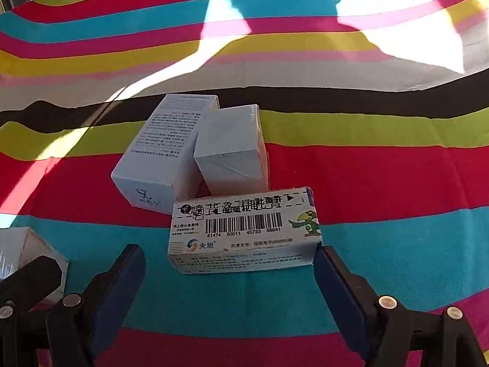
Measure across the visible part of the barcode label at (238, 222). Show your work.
Real span ≈ 3.7 cm
Endpoints: (205, 226), (281, 219)
Span in the image = √((281 − 205)² + (226 − 219)²) = 76 px
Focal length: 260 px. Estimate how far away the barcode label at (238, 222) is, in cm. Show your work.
Distance = focal length × real span ÷ span in the image = 260 × 3.7 ÷ 76 = 12.7 cm
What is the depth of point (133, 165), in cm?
14.5
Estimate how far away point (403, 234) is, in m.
0.13
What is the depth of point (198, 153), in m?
0.13
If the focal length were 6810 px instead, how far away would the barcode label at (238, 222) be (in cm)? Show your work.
Distance = focal length × real span ÷ span in the image = 6810 × 3.7 ÷ 76 = 331.5 cm
